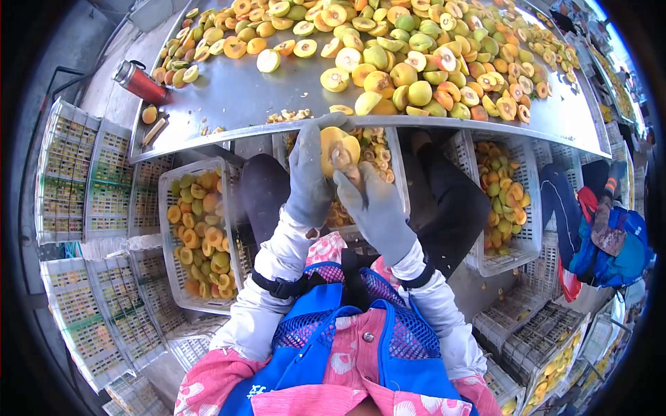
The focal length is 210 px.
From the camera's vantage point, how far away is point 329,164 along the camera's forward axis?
0.277 m

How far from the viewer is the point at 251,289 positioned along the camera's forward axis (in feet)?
0.972

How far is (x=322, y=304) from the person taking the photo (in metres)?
0.275

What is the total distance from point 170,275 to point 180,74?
726mm

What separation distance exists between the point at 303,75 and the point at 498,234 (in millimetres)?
851

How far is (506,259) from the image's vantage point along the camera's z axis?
590mm

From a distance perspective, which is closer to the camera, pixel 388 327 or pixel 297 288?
pixel 388 327

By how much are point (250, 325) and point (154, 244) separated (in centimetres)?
118.4

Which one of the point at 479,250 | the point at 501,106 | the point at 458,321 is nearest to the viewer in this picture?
the point at 458,321

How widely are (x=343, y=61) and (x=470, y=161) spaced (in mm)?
488

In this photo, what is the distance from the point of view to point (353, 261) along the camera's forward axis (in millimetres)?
407

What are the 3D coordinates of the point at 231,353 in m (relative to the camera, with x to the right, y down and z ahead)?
(-0.128, 0.188, 0.187)

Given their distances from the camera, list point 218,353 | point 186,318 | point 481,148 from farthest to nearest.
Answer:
1. point 186,318
2. point 481,148
3. point 218,353

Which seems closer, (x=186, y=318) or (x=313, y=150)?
(x=313, y=150)

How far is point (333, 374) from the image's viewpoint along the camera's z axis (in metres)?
0.161

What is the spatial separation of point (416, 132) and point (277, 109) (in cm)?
51.5

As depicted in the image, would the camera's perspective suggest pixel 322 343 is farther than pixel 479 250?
No

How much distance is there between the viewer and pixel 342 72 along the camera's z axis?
1.400 ft

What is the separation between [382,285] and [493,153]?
74.1 centimetres

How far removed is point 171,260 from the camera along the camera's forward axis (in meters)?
0.618

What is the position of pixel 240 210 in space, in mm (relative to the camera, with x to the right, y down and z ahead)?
(-311, 35, 648)

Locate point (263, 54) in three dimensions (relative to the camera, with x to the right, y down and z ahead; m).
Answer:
(-0.187, -0.375, 0.434)

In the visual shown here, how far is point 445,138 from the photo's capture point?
752mm
